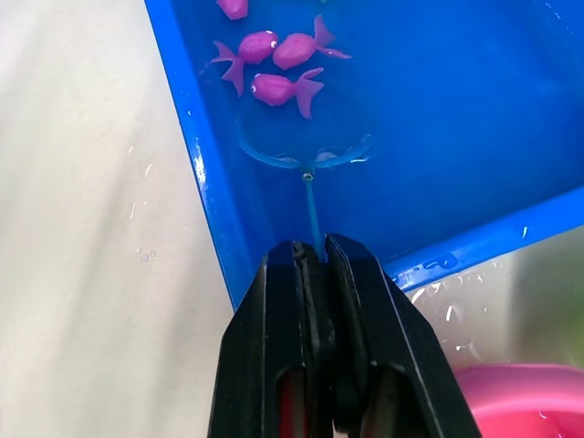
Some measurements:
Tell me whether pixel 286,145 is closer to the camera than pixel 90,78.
yes
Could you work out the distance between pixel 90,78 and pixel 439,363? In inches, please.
around 11 inches
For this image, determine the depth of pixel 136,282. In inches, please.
around 8 inches
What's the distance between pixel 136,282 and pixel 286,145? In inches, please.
around 5 inches
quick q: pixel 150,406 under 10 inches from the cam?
yes
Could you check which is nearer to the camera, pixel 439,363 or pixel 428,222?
pixel 439,363
